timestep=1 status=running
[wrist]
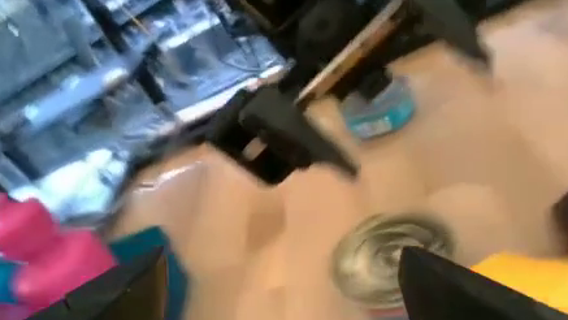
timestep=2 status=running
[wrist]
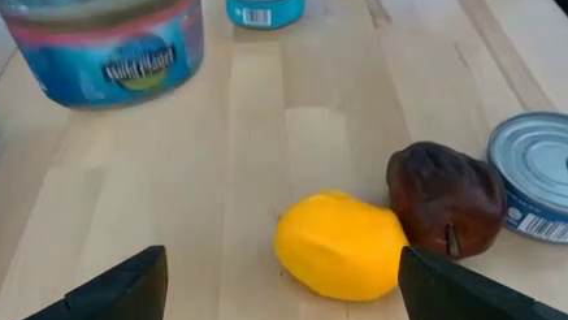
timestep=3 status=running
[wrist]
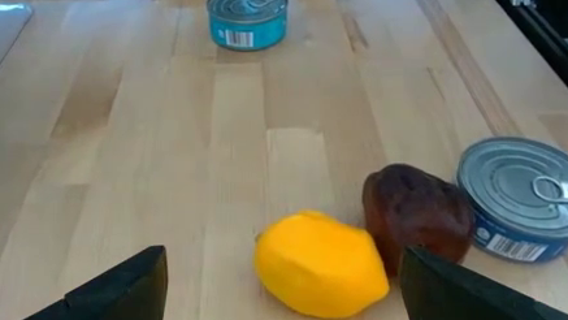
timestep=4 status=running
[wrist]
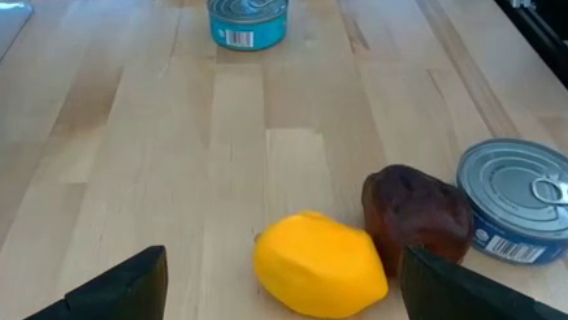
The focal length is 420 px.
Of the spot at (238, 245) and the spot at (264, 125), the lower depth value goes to the spot at (238, 245).
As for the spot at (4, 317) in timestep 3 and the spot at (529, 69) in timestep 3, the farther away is the spot at (529, 69) in timestep 3.
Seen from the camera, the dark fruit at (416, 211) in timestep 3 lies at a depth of 10 inches.
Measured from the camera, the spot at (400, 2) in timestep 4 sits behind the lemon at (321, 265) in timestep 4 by 13 inches.
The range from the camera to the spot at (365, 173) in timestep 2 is 13 inches.
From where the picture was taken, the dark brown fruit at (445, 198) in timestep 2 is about 10 inches away.
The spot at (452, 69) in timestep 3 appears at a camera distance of 18 inches.
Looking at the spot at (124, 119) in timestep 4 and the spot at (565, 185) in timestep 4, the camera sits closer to the spot at (565, 185) in timestep 4.
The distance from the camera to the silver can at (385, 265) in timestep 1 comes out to 12 inches.
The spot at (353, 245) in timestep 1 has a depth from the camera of 13 inches.
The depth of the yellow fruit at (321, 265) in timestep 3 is 9 inches.
